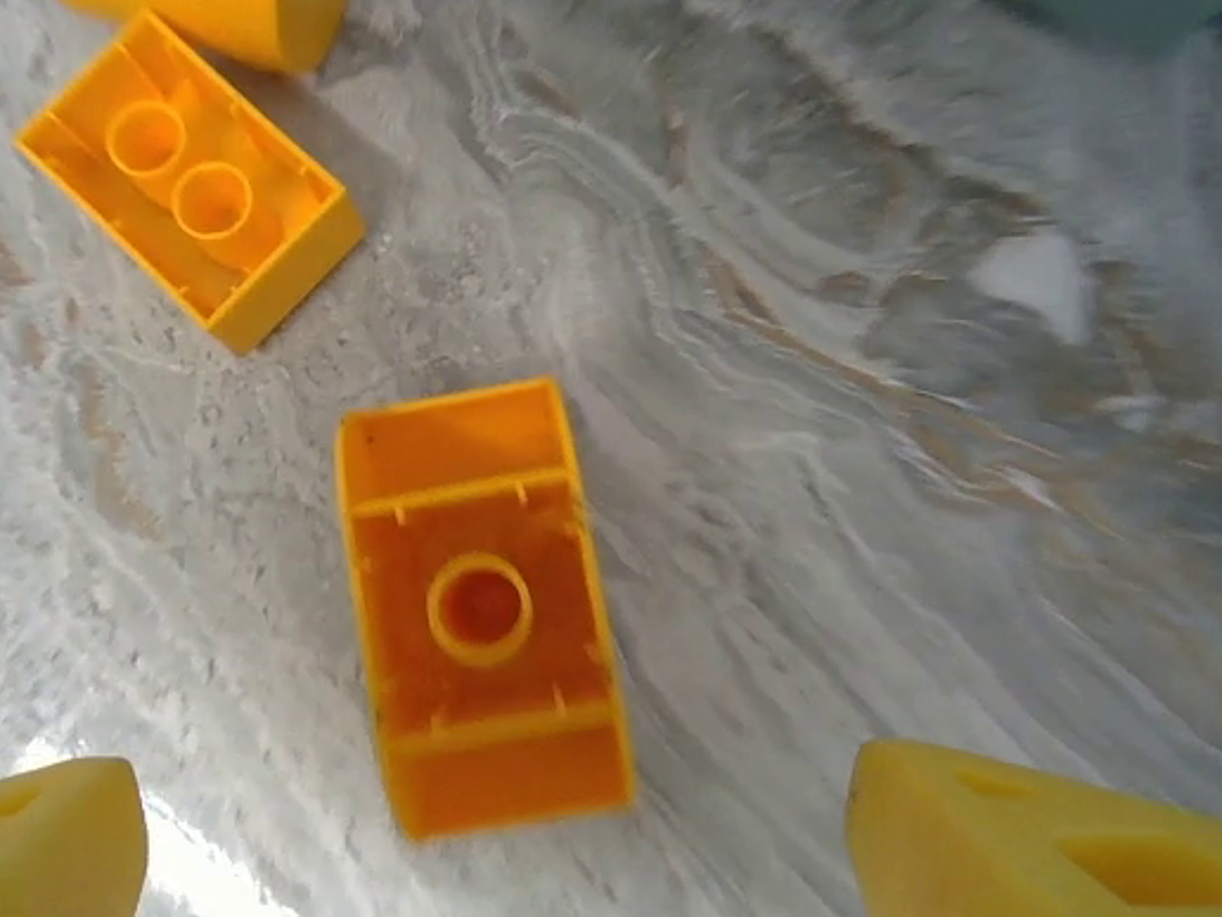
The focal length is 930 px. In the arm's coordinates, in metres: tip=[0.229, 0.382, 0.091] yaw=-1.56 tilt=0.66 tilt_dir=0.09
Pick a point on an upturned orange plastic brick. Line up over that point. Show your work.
Upturned orange plastic brick: pixel (481, 605)
Going straight down, the gripper lands at: (508, 758)
Error right in the image ≈ -0.003 m
Error up in the image ≈ 0.020 m
Image right, in the arm's axes = (cos(yaw), sin(yaw)) = (cos(-1.56), sin(-1.56)) = (0.011, -1.000)
Image up, in the arm's axes = (-sin(yaw), cos(yaw)) = (1.000, 0.011)
Move = error right × image right + error up × image up = -0.003 × (0.011, -1.000) + 0.020 × (1.000, 0.011) = (0.020, 0.003) m
New position = tip + move = (0.229, 0.382) + (0.020, 0.003) = (0.249, 0.385) m
Distance to move = √(0.020² + 0.003²) = 0.02022 m
Lined up before moving (within 0.02 m)? 0.02022 ≥ 0.02, so no
